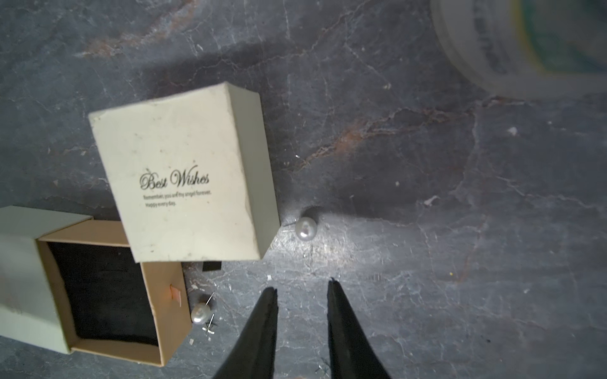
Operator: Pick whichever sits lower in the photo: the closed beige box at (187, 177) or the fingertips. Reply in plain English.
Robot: The fingertips are lower in the photo.
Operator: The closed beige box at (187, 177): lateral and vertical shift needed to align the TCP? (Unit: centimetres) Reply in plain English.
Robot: To aim the arm at the closed beige box at (187, 177), jog it 5.5 centimeters to the left and 4.4 centimeters up.
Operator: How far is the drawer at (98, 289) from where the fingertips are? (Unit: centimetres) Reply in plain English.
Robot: The separation between the fingertips and the drawer at (98, 289) measures 16.5 centimeters.
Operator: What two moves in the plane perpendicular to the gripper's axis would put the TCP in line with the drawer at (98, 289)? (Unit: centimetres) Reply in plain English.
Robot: To center the drawer at (98, 289) on the tool axis, the gripper moves 15.1 centimeters to the left and 5.0 centimeters down.
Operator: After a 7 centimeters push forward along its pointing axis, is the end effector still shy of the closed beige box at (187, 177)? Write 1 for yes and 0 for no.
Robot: 0
